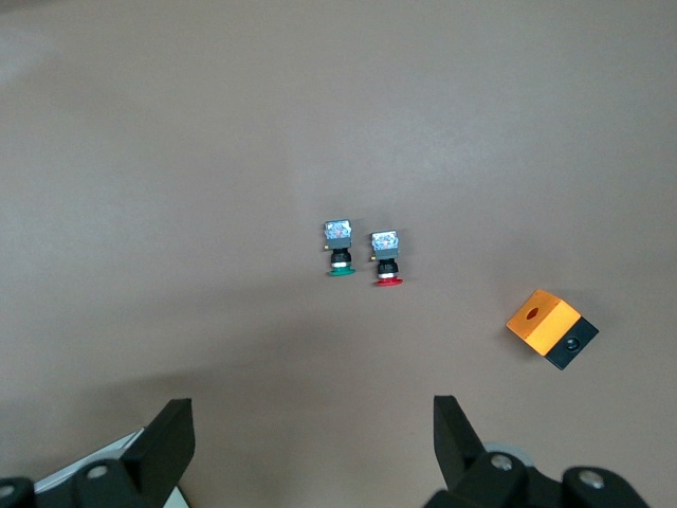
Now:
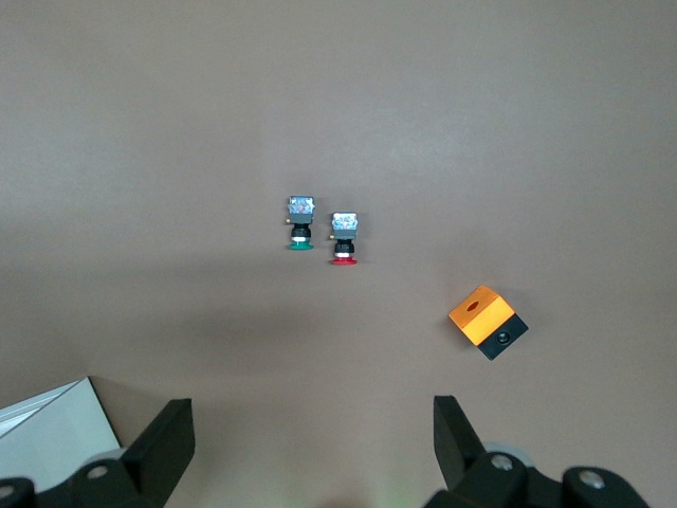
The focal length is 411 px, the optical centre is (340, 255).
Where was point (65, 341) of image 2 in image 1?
[118, 394]
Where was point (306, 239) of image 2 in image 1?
[347, 264]
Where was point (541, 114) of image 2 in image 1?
[579, 101]
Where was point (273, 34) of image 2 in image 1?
[289, 61]
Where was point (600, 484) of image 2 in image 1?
on the gripper
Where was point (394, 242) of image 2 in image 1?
[438, 256]
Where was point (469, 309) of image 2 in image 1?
[528, 317]
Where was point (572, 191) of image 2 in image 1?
[625, 177]
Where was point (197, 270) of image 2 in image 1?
[239, 308]
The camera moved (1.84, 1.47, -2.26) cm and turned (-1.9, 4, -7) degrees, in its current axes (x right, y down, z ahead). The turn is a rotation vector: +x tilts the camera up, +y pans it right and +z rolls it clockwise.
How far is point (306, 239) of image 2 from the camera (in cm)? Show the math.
Match in image 1: (347, 264)
Lens distortion: small
Without the rotation = (347, 264) rotated by (1.9, -4, 7) degrees = (318, 249)
Disparity in x = 318 - 306 = 12 px
Pixels from centre = 318 - 340 = -22 px
Depth = (focal length × move right - pixels from centre × move ahead) / disparity = (411 × 1.84 - (-22) × (-2.26)) / 12 = (756.24 - 49.72) / 12 = 706.52 / 12 = 58.9 cm
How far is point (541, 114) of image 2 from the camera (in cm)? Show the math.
Match in image 1: (579, 101)
Lens distortion: small
Without the rotation = (579, 101) rotated by (1.9, -4, 7) degrees = (562, 119)
Disparity in x = 562 - 541 = 21 px
Pixels from centre = 562 - 340 = 222 px
Depth = (focal length × move right - pixels from centre × move ahead) / disparity = (411 × 1.84 - 222 × (-2.26)) / 21 = (756.24 - (-501.72)) / 21 = 1257.96 / 21 = 59.9 cm
